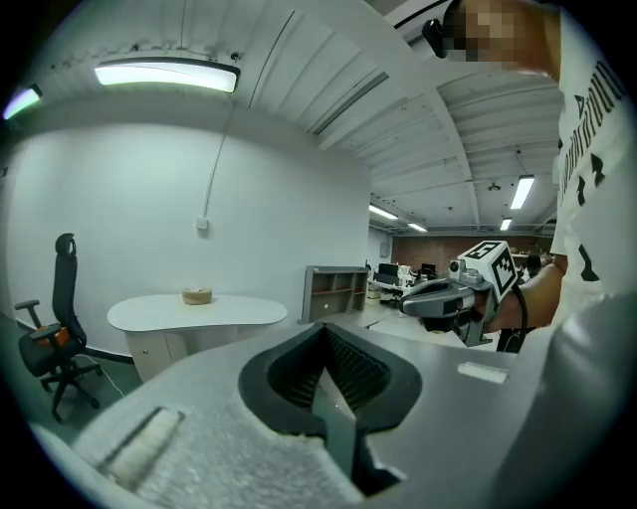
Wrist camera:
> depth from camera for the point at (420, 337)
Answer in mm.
Maybe 2363 mm.
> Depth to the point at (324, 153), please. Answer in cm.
About 162.5 cm.
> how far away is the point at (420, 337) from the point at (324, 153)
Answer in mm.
Straight line: 3490 mm.
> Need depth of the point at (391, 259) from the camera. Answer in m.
I'd estimate 5.845 m.
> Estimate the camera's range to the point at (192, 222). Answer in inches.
Looks like 38.9 in.
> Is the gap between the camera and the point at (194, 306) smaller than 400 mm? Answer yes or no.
no
